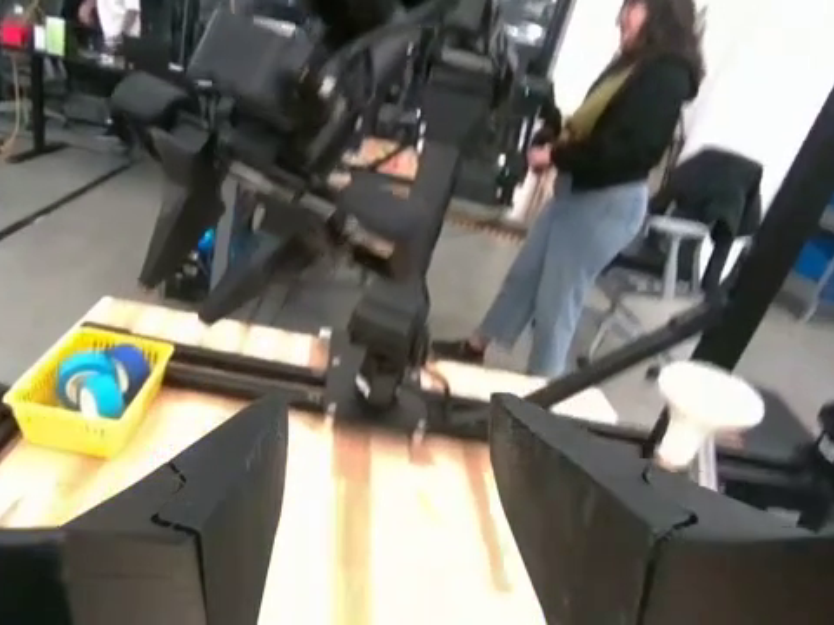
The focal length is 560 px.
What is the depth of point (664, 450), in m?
0.595
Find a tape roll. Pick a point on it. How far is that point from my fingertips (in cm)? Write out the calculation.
Where the fingertips would meet: pixel (393, 416), depth ≈ 11.0 cm
Tape roll: pixel (87, 363), depth ≈ 57.5 cm
Ahead = object depth - fingertip depth = 57.5 - 11.0 = 46.5 cm
Right of the fingertips ≈ -27.0 cm
Down from the fingertips ≈ 2.8 cm
Distance = sqrt(ahead^2 + right^2 + down^2) = sqrt(46.5^2 + (-27.0)^2 + 2.8^2) = 53.8 cm
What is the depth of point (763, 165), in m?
2.528
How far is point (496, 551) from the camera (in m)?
0.536
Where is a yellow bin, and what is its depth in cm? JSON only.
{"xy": [61, 427], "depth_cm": 52.4}
